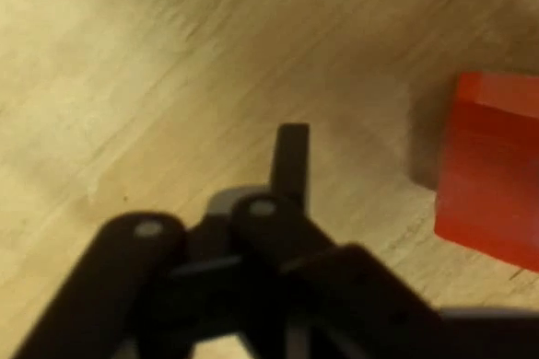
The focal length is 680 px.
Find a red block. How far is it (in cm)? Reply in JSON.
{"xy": [517, 131], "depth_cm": 16.1}
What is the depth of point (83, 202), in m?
0.200
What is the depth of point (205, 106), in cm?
19.0
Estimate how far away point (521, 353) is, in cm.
8.7
